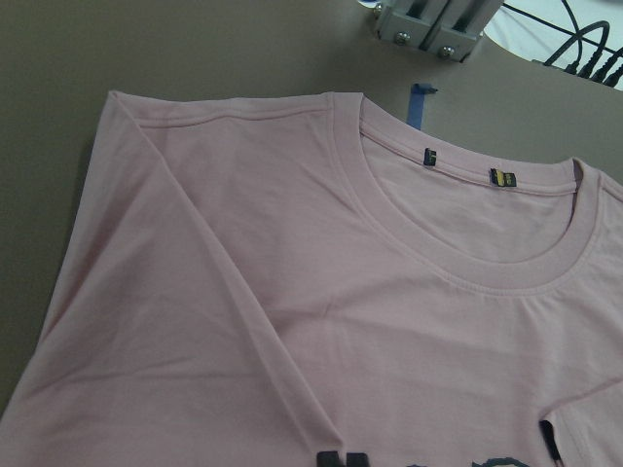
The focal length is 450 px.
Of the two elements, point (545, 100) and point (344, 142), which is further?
point (545, 100)

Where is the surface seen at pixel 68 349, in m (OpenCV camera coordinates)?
(-0.107, 0.050, 0.200)

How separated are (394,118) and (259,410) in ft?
0.634

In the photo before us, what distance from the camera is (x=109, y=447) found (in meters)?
0.190

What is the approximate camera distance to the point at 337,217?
0.256 metres

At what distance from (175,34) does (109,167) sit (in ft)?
0.327

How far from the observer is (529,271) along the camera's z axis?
0.273 m

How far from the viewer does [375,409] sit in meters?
0.222

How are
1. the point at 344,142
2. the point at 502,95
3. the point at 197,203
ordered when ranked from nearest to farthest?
the point at 197,203, the point at 344,142, the point at 502,95

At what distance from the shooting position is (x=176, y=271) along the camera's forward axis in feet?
0.733

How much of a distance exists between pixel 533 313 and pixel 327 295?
124 mm

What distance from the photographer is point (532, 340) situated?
25.7 cm

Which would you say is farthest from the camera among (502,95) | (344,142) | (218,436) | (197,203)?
(502,95)

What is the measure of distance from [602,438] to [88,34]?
0.366m

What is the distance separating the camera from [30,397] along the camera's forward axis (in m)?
0.189

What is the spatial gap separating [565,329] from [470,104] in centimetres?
15.8

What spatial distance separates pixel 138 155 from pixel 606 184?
0.307 m

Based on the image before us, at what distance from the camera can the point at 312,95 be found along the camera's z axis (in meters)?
0.282

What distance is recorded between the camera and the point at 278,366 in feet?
0.717

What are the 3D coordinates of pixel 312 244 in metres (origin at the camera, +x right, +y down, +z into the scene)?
(0.001, 0.005, 0.246)

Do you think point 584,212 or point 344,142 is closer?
point 344,142

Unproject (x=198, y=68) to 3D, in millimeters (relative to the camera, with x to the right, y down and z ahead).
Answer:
(-68, -100, 271)
